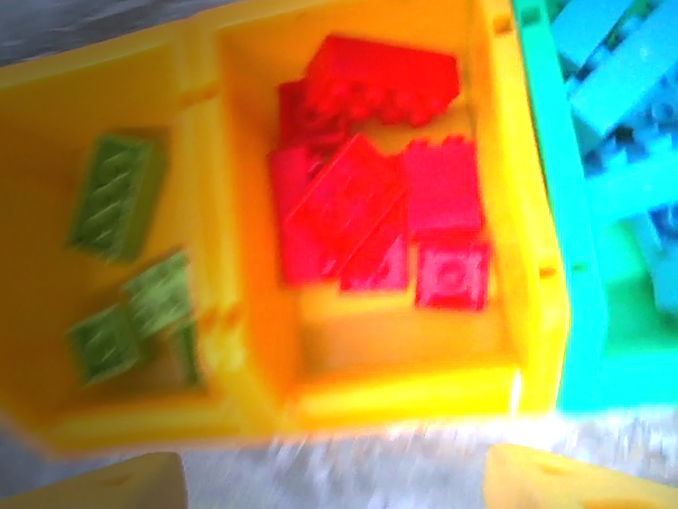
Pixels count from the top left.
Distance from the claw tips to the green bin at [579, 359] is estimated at 12.3 centimeters.
